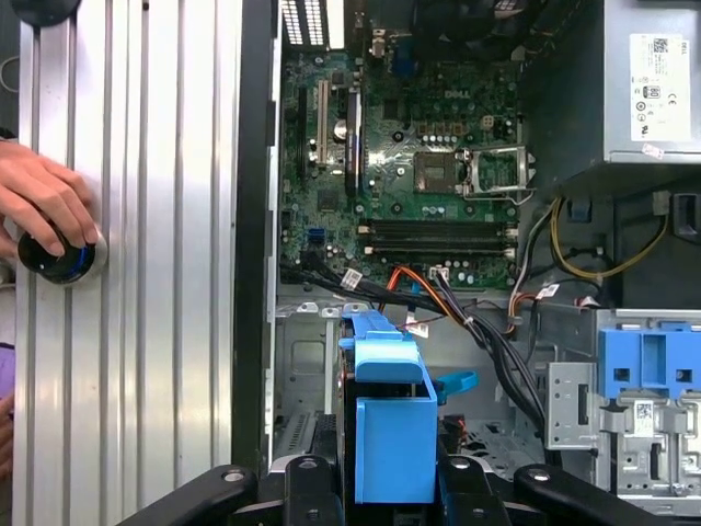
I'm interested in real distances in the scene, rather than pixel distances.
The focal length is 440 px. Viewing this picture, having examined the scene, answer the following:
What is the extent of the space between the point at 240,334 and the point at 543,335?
26.2cm

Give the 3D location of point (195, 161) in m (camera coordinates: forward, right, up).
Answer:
(0.469, -0.165, 0.115)

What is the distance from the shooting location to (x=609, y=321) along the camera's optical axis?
0.302 meters

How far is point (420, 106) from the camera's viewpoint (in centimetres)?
45.1

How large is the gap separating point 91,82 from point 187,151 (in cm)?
13.3

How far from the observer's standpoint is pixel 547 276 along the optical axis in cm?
45.4

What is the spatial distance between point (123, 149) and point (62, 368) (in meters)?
0.245

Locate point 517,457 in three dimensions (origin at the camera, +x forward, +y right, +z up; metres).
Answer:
(0.380, 0.149, -0.167)

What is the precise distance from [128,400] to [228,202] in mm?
238

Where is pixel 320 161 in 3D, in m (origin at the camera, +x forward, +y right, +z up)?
(0.436, -0.028, 0.107)

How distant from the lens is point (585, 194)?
0.421 m

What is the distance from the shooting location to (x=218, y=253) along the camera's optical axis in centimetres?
46.7

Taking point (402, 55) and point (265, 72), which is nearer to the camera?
point (265, 72)

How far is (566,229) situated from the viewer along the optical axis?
0.457m

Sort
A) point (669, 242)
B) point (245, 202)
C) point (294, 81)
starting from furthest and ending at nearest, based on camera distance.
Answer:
point (294, 81)
point (669, 242)
point (245, 202)

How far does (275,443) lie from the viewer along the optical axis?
36.6 centimetres

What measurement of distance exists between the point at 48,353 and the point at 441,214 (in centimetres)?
44.5

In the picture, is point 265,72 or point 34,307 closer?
point 265,72

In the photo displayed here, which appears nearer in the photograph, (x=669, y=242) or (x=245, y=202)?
(x=245, y=202)

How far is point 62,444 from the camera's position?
46.1cm

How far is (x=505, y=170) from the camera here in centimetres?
44.9

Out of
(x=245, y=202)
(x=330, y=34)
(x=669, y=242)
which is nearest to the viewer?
(x=245, y=202)

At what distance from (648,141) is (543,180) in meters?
0.102
